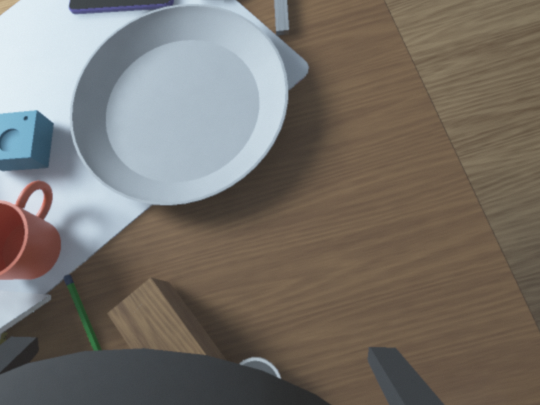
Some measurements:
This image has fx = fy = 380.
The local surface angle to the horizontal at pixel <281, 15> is 0 degrees.
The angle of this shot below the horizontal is 74 degrees.
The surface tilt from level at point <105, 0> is 0 degrees.
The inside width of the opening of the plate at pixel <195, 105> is 10.0 inches.
